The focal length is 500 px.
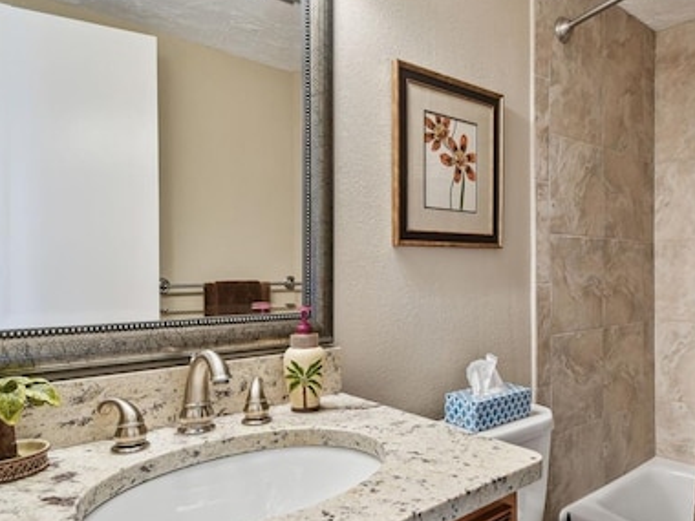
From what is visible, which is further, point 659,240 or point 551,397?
point 659,240

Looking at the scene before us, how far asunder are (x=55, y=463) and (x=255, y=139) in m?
0.67

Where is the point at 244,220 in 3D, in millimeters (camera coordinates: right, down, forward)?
(-203, -82, 1089)

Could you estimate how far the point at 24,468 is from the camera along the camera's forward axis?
29.7 inches

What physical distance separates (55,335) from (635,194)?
2.08 metres

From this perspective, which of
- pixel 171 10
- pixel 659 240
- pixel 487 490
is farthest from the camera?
pixel 659 240

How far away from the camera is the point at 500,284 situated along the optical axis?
5.01 feet

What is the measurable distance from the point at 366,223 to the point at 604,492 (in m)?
1.32

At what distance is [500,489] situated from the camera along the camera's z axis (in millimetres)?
629

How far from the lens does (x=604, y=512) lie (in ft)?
4.66

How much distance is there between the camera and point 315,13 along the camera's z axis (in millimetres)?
1180

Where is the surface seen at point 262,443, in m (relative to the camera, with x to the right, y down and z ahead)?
(-0.14, 0.32, 0.90)

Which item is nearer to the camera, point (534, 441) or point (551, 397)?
point (534, 441)

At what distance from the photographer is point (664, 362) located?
6.66 ft

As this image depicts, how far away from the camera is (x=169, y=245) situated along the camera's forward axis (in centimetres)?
101

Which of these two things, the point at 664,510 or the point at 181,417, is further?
the point at 664,510

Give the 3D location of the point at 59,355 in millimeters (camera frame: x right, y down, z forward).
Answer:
(-454, 156, 898)

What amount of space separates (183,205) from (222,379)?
352 mm

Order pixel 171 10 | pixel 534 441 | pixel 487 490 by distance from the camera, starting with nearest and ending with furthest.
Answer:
pixel 487 490
pixel 171 10
pixel 534 441

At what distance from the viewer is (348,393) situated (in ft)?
3.99

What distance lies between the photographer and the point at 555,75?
1.68 m

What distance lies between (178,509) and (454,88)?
1.21 m

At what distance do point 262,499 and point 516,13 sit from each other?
5.24 feet
